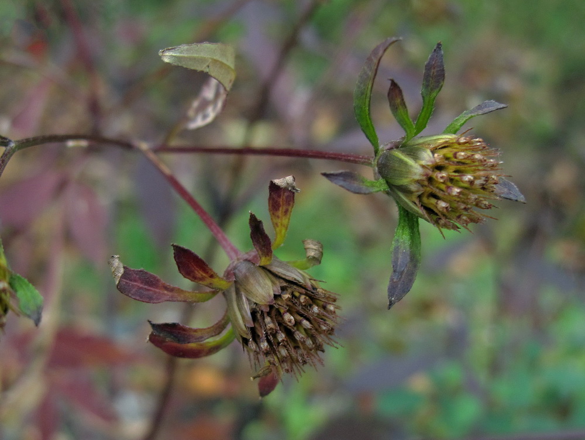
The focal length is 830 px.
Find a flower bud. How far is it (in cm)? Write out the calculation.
Position in the image: (443, 178)
Edges: (377, 167), (496, 188)
Size in the image = sqrt((496 - 377)^2 + (188 - 167)^2) = 121 px
Real size: about 1.6 cm
Depth = focal length * real size / size in the image = 830 * 1.6 / 121 = 11.0 cm
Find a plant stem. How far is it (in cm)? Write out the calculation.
Position in the image: (273, 153)
Edges: (154, 150), (371, 158)
Size in the image = sqrt((371 - 154)^2 + (158 - 150)^2) = 217 px
Real size: about 2.8 cm
Depth = focal length * real size / size in the image = 830 * 2.8 / 217 = 10.7 cm
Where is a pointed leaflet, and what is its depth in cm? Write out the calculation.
Position in the image: (366, 90)
Edges: (374, 151), (380, 43)
Size in the image = sqrt((380 - 374)^2 + (151 - 43)^2) = 108 px
Real size: about 1.4 cm
Depth = focal length * real size / size in the image = 830 * 1.4 / 108 = 10.8 cm
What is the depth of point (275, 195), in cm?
10.2
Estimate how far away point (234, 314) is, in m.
0.11
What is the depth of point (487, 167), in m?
0.11
